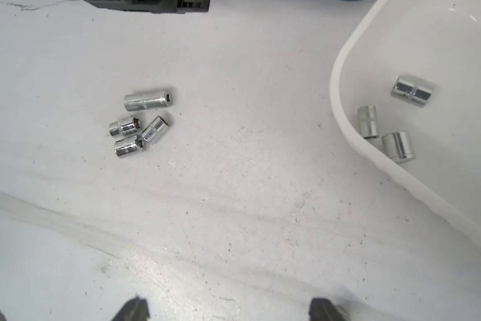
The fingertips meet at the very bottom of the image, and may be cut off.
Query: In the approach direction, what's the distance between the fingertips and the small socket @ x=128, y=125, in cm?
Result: Around 21.8 centimetres.
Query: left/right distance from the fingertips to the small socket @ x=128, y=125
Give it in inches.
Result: 4.1 inches left.
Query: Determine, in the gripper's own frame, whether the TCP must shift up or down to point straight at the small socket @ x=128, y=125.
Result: Down.
